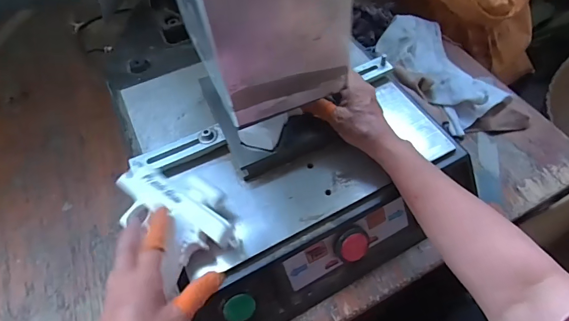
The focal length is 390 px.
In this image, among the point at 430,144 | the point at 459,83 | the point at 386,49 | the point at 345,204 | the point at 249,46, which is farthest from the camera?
the point at 386,49

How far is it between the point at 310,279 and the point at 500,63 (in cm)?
68.0

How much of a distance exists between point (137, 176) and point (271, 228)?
0.531 feet

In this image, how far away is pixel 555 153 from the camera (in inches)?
21.75

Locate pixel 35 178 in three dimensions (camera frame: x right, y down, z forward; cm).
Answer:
(-36.9, 2.6, 62.8)

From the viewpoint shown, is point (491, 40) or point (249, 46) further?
point (491, 40)

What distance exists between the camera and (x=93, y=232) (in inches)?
22.25

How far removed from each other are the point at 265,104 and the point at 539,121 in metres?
0.473

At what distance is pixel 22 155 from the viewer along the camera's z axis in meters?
0.652

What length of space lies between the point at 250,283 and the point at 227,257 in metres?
0.039

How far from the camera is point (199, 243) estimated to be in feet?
1.359

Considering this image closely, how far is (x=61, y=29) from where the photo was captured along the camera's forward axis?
817 mm

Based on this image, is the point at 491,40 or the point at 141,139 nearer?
the point at 141,139

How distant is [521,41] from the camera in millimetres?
838

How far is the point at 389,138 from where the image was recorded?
1.432 feet

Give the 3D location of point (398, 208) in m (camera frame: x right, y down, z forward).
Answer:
(0.148, 0.062, 0.485)

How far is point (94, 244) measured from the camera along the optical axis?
552 mm

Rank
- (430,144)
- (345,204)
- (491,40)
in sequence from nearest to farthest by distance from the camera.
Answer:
(345,204), (430,144), (491,40)

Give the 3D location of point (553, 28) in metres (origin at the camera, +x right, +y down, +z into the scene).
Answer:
(0.925, -0.454, 1.219)

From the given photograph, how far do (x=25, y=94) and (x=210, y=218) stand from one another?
0.523 metres

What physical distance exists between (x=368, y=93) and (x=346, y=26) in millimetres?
122

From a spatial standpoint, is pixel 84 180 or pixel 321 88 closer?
pixel 321 88

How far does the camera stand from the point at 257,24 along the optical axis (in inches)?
12.67
